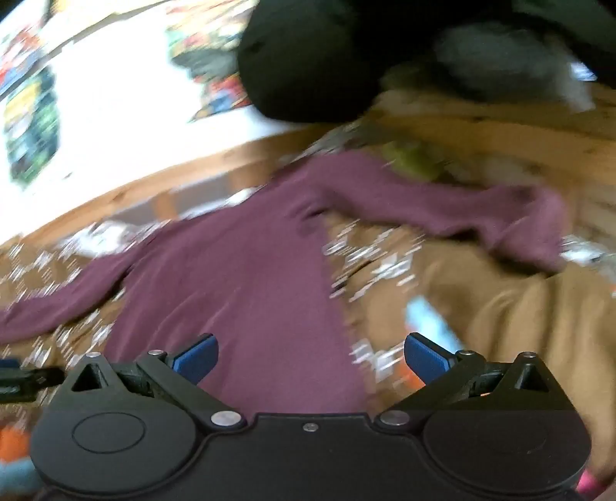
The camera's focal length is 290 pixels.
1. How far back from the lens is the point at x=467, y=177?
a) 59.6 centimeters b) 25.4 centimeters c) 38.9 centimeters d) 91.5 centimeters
c) 38.9 centimeters
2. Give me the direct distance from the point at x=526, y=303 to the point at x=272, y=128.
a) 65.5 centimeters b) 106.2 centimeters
a) 65.5 centimeters
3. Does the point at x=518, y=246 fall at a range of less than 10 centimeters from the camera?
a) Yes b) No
b) No
